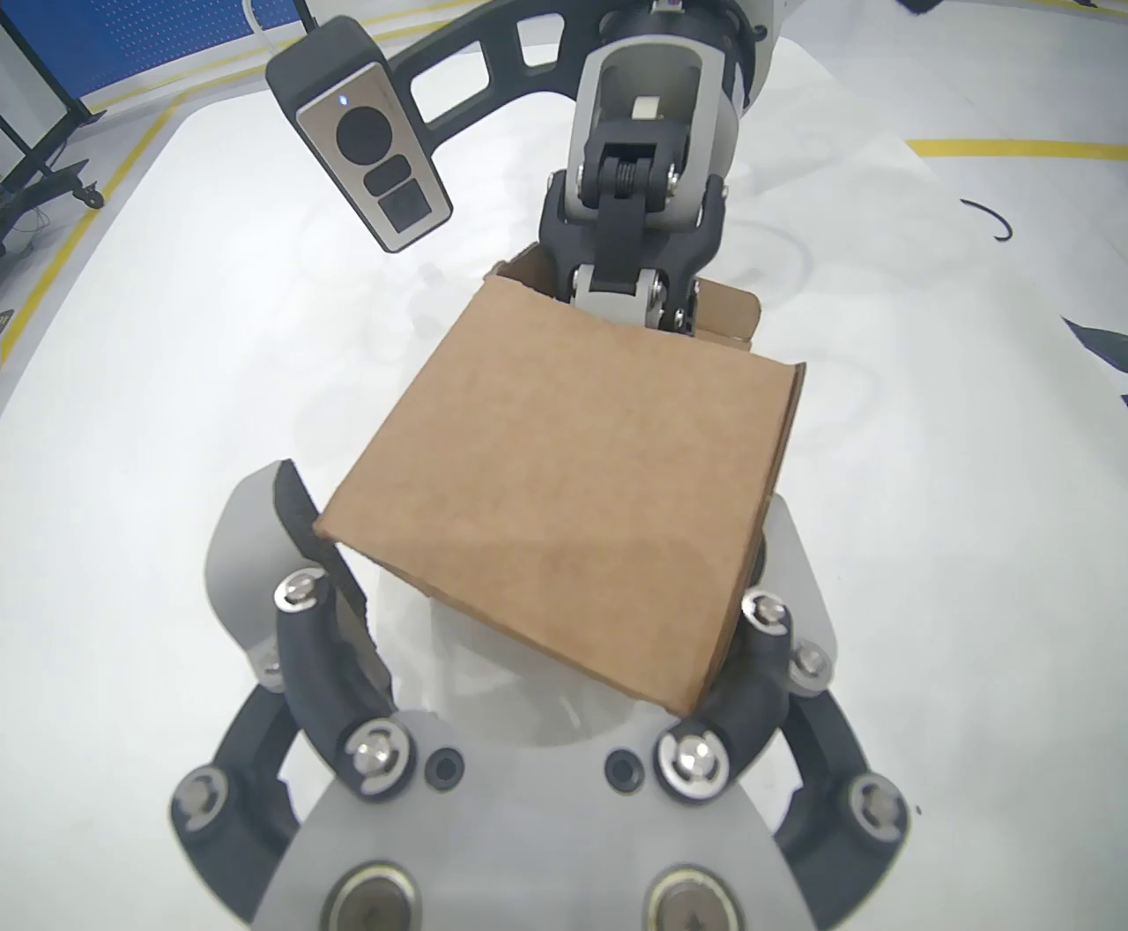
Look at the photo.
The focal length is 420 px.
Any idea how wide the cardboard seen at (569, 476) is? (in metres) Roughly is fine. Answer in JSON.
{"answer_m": 0.08}
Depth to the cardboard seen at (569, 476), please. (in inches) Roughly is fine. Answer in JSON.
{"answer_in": 3}
